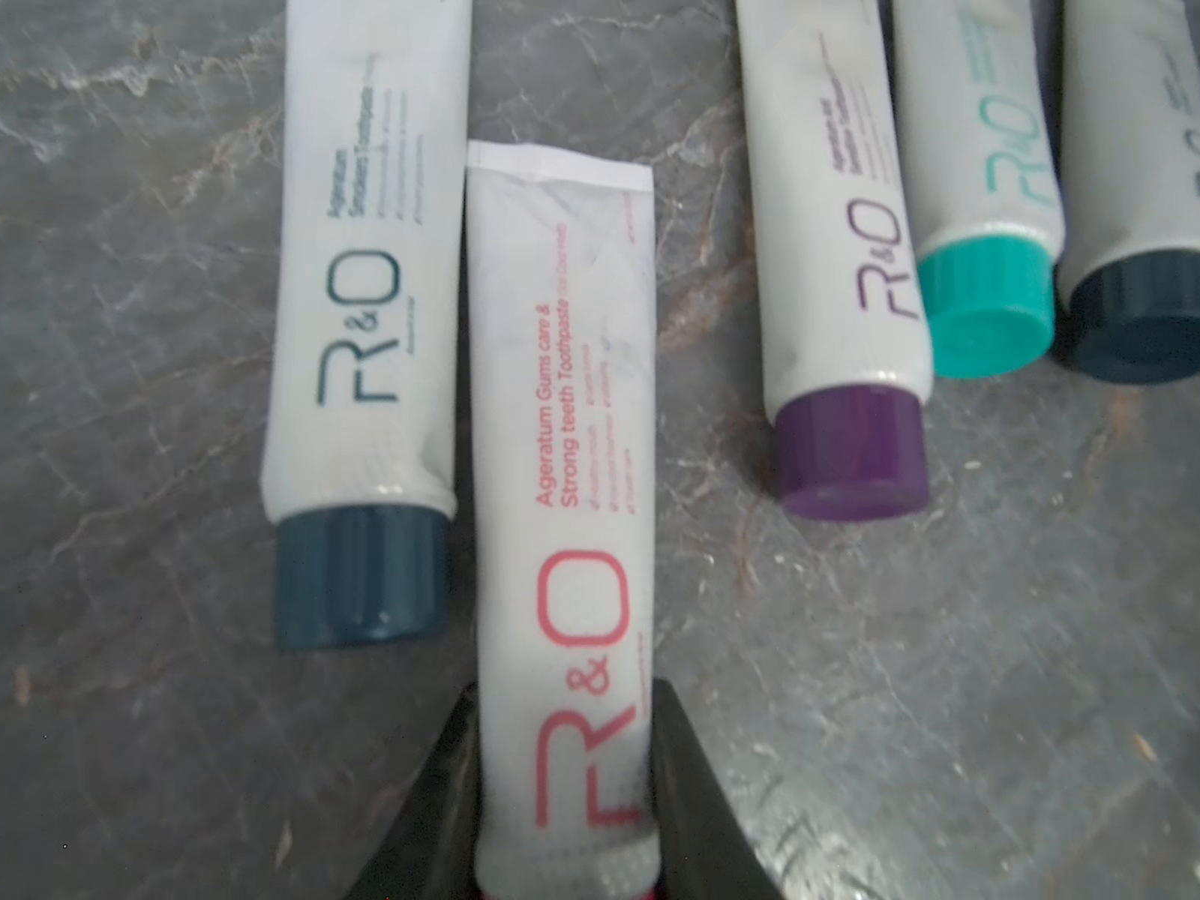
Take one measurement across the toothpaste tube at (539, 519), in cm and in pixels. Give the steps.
Physical size ≈ 3.1 cm
Opposite edges: (476, 520), (654, 518)
Apparent size = √((654 - 476)² + (520 - 518)²) = 178 px
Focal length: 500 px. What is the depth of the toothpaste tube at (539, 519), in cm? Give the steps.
Distance from the camera = focal length · physical size / apparent size = 500 · 3.1 / 178 = 8.7 cm
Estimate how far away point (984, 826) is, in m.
0.105
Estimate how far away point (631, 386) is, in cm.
9.2
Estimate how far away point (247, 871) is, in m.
0.087
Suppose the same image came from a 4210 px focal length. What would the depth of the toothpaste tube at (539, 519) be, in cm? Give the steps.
Distance from the camera = focal length · physical size / apparent size = 4210 · 3.1 / 178 = 73.3 cm
